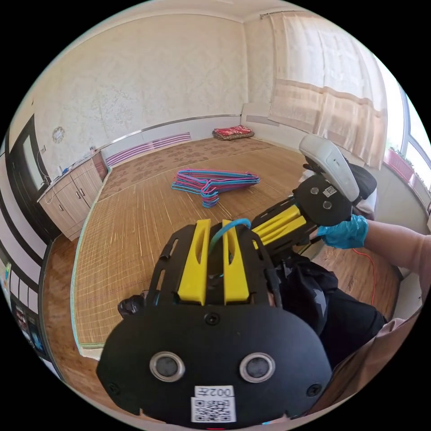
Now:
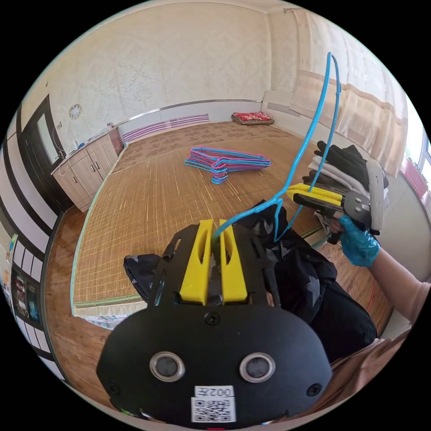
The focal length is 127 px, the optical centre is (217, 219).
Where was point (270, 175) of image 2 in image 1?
[259, 192]
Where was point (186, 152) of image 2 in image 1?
[172, 175]
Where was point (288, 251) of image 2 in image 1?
[291, 270]
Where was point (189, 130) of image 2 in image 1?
[172, 151]
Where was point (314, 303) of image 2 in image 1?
[323, 314]
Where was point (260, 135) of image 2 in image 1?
[243, 150]
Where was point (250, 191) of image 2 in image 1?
[243, 212]
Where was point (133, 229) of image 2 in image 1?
[128, 265]
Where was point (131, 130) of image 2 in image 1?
[114, 153]
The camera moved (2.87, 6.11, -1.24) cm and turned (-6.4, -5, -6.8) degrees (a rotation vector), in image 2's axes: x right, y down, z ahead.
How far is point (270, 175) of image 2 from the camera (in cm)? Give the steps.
Same point in image 1: (259, 192)
Lens distortion: too large to triangulate
Depth: about 80.7 cm
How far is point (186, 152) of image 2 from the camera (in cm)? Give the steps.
Same point in image 1: (172, 175)
Lens distortion: too large to triangulate
Depth: about 112.3 cm
